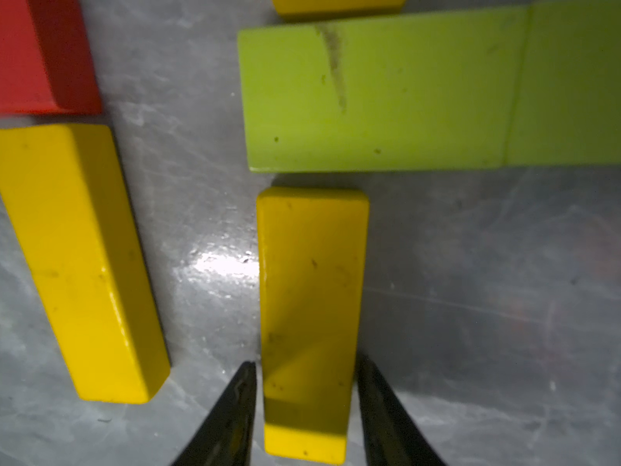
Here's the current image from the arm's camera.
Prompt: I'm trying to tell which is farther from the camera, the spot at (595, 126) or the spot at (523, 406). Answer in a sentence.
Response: The spot at (523, 406) is further.

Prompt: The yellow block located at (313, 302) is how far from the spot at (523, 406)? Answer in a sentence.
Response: It comes to 3.5 inches.

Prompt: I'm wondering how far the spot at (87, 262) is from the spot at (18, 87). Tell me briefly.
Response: About 1.8 inches.

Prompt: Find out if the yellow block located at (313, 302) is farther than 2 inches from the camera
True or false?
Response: True

